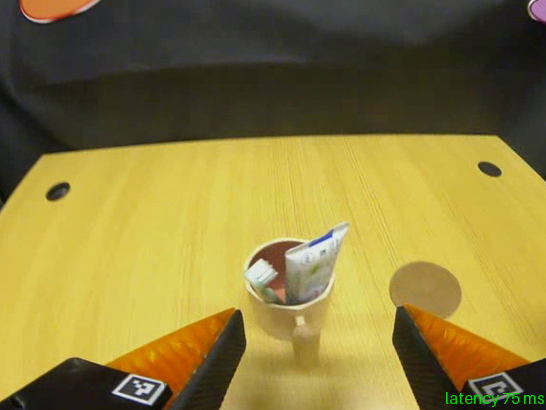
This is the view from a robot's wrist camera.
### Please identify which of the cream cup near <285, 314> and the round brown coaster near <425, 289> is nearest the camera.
the cream cup

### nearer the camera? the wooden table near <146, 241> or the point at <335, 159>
the wooden table near <146, 241>

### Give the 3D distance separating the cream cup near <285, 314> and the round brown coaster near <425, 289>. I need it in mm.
about 181 millimeters

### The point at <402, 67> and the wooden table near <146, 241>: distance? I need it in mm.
about 521 millimeters

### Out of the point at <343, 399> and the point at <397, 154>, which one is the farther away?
the point at <397, 154>

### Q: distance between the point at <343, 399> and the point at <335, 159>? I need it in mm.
about 409 millimeters

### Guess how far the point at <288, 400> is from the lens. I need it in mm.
about 223 millimeters

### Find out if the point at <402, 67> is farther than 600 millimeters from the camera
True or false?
false

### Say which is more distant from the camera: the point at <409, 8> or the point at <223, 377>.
the point at <409, 8>

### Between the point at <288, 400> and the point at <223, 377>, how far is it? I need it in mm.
about 164 millimeters

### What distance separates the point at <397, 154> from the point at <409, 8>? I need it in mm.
about 306 millimeters

